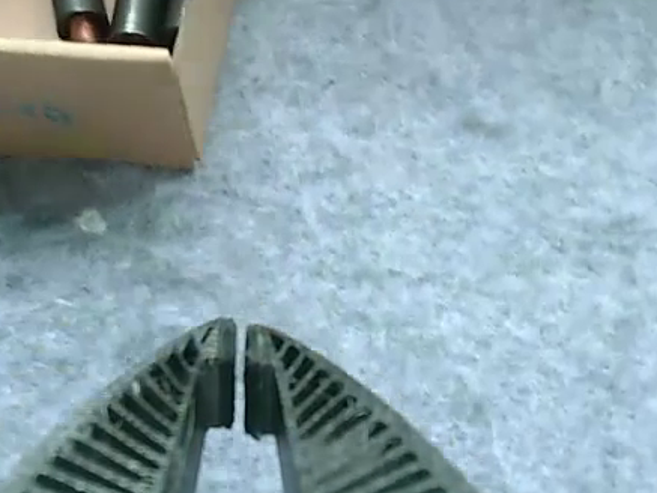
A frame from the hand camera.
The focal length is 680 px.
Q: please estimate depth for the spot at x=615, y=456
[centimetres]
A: 17.7 centimeters.
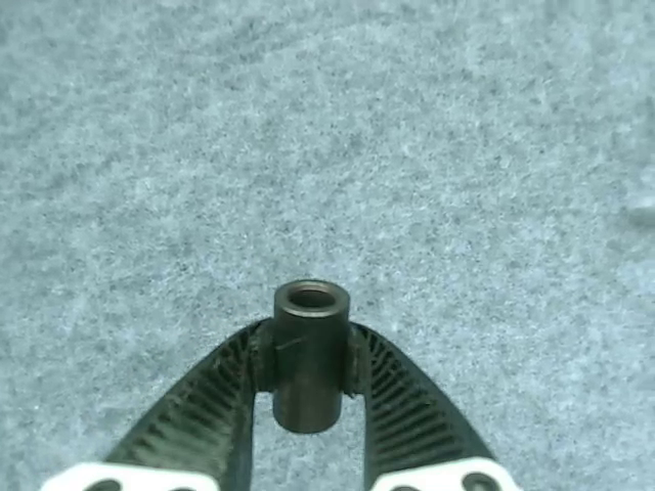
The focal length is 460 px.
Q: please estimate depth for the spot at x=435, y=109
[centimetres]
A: 16.0 centimeters.
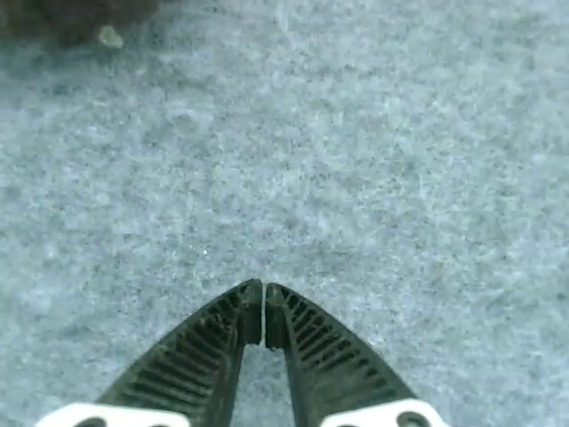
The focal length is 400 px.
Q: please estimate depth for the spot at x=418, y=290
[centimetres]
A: 13.6 centimeters.
